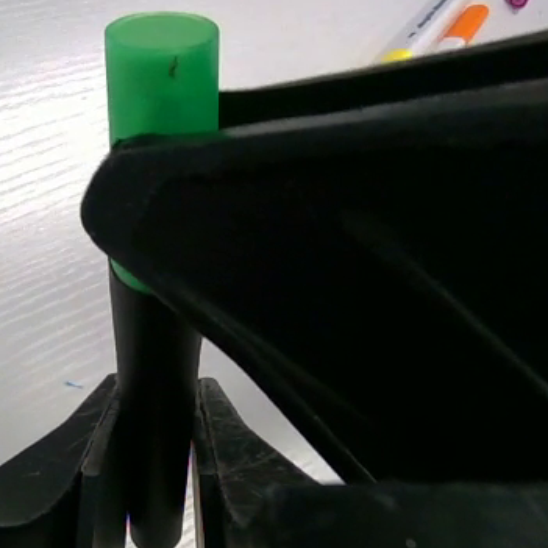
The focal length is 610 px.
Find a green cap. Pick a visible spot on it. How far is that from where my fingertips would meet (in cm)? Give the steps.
Where the fingertips would meet: pixel (161, 386), depth ≈ 14.9 cm
Green cap: pixel (161, 53), depth ≈ 7.8 cm
Ahead = object depth − fingertip depth = 7.8 − 14.9 = -7.1 cm
Right of the fingertips ≈ 0.3 cm
Down from the fingertips ≈ -5.0 cm
Straight-line distance = √(ahead² + right² + down²) = √((-7.1)² + 0.3² + (-5.0)²) = 8.7 cm
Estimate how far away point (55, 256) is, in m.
0.22
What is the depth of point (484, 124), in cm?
5.8
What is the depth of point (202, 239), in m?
0.08
